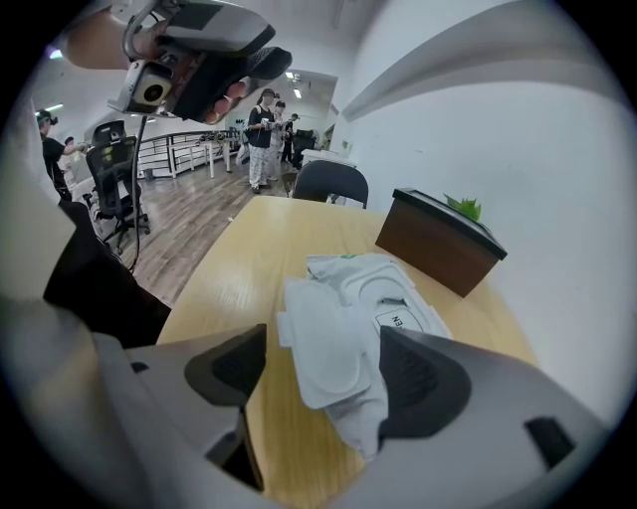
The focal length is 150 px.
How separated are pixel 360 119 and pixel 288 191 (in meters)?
1.352

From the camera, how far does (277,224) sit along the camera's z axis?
0.288 metres

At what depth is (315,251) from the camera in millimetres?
243

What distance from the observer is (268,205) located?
0.352 meters

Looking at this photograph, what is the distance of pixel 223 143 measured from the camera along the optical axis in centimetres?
275.1

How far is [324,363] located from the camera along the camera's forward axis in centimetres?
9.0

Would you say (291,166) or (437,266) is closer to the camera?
(437,266)

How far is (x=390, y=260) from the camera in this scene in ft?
0.571

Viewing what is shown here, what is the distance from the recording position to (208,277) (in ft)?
0.531

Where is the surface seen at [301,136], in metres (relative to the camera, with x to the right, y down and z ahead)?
(-0.448, -2.633, 2.845)

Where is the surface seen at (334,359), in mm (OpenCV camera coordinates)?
(10, 73, 92)

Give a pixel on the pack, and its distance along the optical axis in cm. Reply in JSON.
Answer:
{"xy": [392, 298], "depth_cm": 12.7}

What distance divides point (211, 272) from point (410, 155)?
3.140 ft

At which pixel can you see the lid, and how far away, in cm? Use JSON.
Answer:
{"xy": [324, 343], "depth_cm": 10.0}

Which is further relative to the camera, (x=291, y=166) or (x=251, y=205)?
(x=291, y=166)

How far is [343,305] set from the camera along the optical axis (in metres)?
0.124

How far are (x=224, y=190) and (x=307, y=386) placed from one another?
2934 millimetres

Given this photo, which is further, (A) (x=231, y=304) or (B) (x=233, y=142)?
(B) (x=233, y=142)

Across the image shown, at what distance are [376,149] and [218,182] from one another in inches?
115.80
